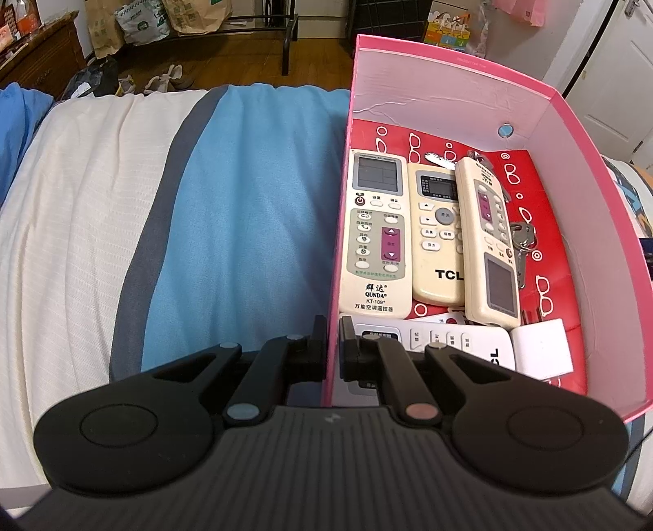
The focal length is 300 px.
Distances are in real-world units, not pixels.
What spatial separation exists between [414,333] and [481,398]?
0.114 metres

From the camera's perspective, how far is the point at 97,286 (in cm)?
18.9

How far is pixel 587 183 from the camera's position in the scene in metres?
0.184

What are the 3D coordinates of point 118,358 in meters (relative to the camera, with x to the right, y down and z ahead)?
(-0.156, 0.070, 0.172)

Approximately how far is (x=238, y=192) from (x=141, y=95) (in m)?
0.259

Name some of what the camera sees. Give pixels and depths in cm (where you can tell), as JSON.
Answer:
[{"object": "wooden cabinet", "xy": [36, 61]}, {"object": "white remote", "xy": [446, 338]}, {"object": "pink box", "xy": [449, 73], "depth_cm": 22.3}, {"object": "white charger", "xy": [540, 353], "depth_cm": 16.2}]

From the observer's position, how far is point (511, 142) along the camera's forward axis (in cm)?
27.6

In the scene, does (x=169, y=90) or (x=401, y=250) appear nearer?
(x=401, y=250)

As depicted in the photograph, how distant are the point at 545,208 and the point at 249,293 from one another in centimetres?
26.8

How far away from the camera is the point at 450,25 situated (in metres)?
1.125

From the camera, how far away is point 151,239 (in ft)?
0.710

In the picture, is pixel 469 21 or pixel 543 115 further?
pixel 469 21

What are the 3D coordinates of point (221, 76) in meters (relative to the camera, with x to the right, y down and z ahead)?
(-0.450, -0.736, 1.001)

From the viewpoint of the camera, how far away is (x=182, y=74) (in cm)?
98.1

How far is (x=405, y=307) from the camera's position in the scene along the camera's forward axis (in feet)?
0.646

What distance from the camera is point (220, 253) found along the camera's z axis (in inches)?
8.63

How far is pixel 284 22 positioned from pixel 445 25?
2.597 feet

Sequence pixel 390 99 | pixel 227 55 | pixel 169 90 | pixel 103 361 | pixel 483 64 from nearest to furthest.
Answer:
1. pixel 103 361
2. pixel 483 64
3. pixel 390 99
4. pixel 169 90
5. pixel 227 55
